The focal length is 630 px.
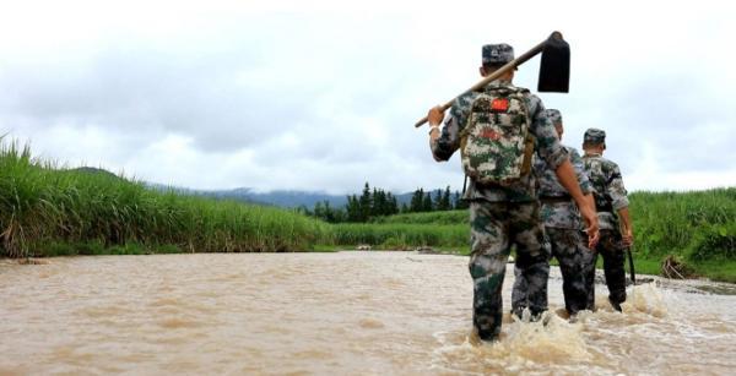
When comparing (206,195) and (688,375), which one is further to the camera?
(206,195)

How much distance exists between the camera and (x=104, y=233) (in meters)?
13.7

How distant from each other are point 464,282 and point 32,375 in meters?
8.17

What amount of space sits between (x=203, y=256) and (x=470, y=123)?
35.8ft

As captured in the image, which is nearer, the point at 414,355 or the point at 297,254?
the point at 414,355

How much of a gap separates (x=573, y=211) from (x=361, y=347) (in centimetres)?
291

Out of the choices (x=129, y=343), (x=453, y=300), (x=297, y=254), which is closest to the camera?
(x=129, y=343)

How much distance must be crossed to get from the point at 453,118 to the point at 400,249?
2438 cm

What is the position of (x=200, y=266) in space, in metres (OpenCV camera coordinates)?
(-2.95, 1.38, 11.10)

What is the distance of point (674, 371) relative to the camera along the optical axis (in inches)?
165

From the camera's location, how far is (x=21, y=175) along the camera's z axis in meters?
10.8

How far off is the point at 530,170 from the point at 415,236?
87.0ft

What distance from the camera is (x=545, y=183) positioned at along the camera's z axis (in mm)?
6582

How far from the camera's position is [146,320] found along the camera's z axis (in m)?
5.20

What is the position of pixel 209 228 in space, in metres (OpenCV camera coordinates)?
(-4.20, 1.07, 16.66)

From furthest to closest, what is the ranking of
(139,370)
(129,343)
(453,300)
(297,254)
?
(297,254) > (453,300) > (129,343) > (139,370)

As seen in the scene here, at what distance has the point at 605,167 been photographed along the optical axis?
7027 mm

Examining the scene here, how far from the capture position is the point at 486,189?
451 centimetres

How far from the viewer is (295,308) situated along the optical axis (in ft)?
21.1

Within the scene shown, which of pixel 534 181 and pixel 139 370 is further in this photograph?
pixel 534 181

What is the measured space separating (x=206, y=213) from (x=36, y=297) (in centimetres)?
1038

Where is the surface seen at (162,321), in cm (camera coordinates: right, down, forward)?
(-168, 109, 516)

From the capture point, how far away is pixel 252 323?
17.5 ft
